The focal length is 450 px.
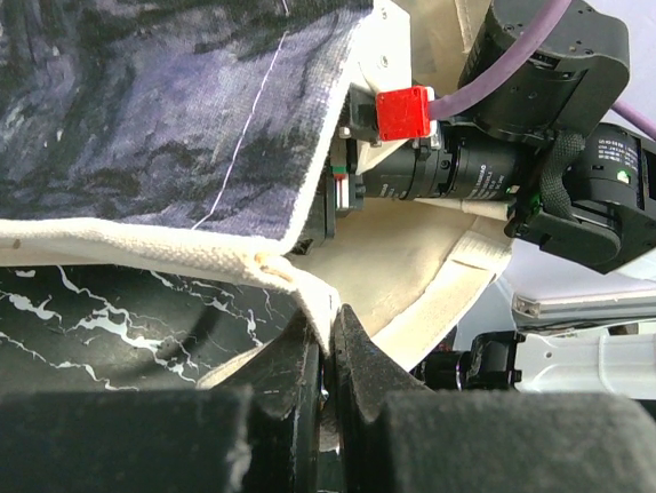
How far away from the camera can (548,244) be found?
26.3 cm

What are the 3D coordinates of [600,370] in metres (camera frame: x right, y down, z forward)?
(0.267, 0.121, 0.430)

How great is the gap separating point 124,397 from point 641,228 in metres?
0.288

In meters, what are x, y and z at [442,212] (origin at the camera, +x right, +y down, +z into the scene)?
(0.078, -0.023, 0.303)

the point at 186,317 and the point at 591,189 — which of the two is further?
the point at 186,317

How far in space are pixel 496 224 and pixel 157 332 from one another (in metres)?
0.272

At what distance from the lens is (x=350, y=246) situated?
31.6 cm

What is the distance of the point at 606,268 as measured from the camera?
0.275 metres

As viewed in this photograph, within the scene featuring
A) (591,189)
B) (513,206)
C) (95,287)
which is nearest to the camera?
(591,189)

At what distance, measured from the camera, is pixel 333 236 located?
0.725ft

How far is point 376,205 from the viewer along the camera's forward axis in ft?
1.050

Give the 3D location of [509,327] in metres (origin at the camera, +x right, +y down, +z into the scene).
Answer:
(0.335, 0.150, 0.821)

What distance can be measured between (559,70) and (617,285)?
0.721 m

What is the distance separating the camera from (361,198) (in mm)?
234

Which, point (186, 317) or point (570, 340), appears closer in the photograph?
point (186, 317)

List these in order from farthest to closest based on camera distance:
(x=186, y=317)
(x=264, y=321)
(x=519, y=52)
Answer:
1. (x=264, y=321)
2. (x=186, y=317)
3. (x=519, y=52)

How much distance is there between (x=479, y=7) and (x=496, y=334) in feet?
1.306

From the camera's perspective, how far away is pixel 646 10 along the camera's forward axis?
45.0 cm

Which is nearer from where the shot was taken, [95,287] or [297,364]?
[297,364]

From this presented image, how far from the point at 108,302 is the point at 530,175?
1.014 ft

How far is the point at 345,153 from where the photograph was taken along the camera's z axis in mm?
224

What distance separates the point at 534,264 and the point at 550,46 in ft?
2.206

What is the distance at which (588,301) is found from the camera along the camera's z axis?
813 mm
